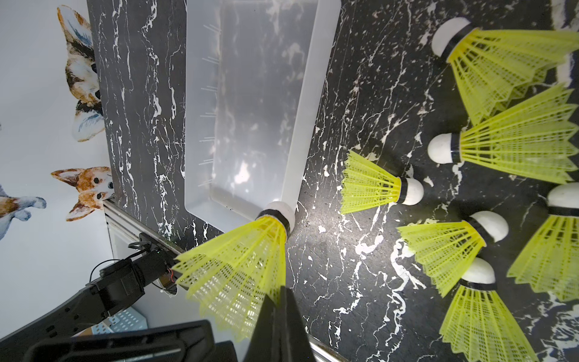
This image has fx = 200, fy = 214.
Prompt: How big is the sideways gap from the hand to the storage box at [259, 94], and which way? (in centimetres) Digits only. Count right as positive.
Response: -3.2

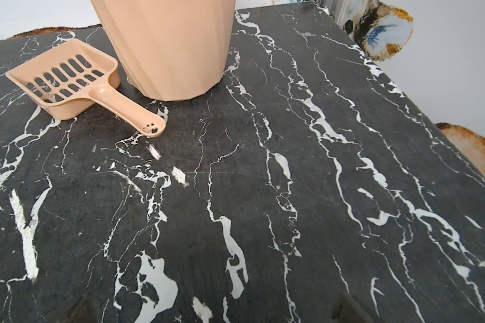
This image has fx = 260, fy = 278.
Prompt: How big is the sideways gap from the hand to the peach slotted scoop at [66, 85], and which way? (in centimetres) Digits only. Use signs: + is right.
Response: -16.5

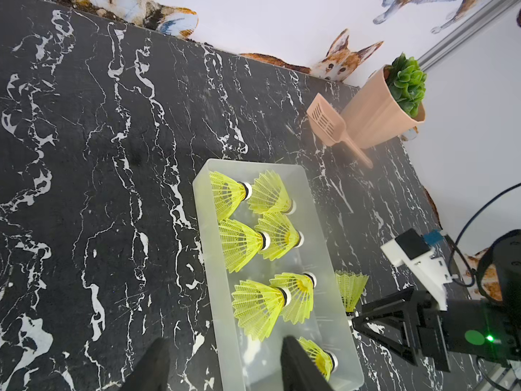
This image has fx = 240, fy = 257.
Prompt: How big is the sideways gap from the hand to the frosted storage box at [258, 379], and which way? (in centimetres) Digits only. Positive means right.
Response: +3.9

